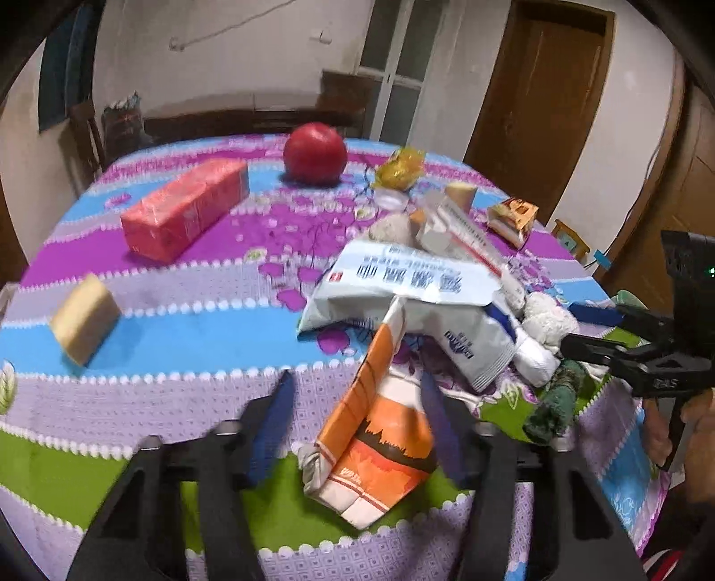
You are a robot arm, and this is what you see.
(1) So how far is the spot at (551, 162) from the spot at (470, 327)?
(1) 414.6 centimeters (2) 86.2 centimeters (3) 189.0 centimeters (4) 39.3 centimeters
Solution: (3) 189.0 centimeters
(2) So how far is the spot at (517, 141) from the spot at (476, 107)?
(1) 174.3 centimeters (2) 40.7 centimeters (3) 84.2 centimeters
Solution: (2) 40.7 centimeters
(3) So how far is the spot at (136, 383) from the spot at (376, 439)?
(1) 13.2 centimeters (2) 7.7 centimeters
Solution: (1) 13.2 centimeters
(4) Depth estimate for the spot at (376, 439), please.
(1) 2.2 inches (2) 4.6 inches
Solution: (2) 4.6 inches
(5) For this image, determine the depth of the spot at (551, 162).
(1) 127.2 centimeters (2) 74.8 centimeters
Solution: (1) 127.2 centimeters
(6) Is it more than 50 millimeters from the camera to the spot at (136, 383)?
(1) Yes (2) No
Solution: (1) Yes
